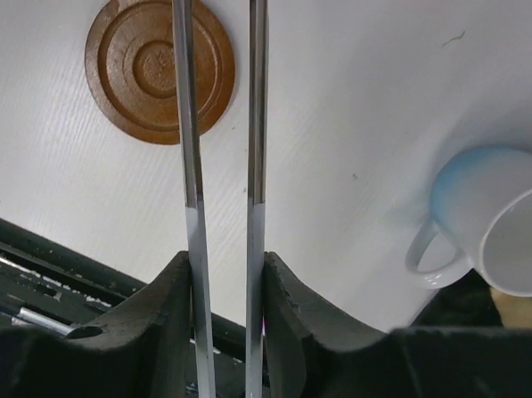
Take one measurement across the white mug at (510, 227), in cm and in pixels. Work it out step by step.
Actual size ~ 10.1 cm
Endpoints: (505, 292), (516, 151)
Size in pixels = sqrt((516 - 505)**2 + (292 - 151)**2) = 141 px
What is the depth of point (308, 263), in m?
0.359
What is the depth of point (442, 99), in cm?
29.3
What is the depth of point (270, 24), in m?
0.272
